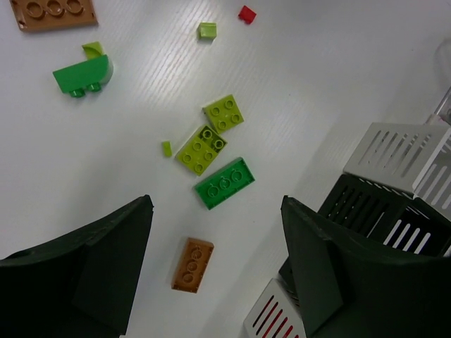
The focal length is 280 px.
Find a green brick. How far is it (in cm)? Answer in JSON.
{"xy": [234, 177], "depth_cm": 31.7}
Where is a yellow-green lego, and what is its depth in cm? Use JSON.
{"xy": [202, 148], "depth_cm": 29.1}
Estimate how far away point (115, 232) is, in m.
0.103
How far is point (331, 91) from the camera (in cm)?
33.3
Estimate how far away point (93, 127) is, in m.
0.276
